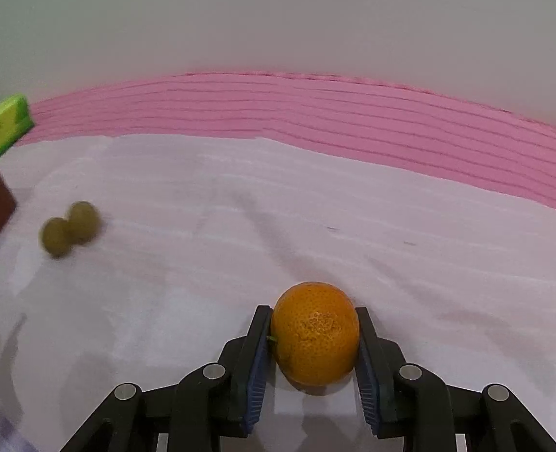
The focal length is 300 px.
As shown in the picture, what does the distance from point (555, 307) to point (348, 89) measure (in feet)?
0.842

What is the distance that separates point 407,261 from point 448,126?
0.523 ft

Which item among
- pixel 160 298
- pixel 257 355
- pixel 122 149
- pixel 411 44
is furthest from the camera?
pixel 411 44

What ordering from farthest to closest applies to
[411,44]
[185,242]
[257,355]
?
1. [411,44]
2. [185,242]
3. [257,355]

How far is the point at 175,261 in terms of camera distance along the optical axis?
0.145m

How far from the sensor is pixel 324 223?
156 mm

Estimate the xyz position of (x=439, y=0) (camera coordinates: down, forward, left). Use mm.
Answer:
(-235, 207, -155)

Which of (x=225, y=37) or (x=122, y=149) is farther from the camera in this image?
(x=225, y=37)

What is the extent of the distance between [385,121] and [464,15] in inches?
6.57

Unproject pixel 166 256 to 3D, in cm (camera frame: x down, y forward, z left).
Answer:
(1.5, 14.8, 5.8)

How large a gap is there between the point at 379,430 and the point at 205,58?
39.3 centimetres

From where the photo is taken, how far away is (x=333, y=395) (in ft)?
0.324

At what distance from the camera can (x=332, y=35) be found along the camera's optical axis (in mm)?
274

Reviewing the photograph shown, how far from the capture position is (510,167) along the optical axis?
187 millimetres

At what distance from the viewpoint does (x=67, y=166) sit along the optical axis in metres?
0.228

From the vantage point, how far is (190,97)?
0.285 meters

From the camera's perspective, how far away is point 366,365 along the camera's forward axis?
77 mm

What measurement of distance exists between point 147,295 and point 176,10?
340 mm

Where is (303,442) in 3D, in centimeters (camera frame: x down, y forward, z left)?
(7.8, 8.7, -0.7)

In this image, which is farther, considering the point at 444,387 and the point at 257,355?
the point at 257,355

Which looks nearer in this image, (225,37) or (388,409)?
(388,409)

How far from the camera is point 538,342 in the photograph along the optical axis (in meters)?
0.096

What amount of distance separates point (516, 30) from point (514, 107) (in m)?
0.096
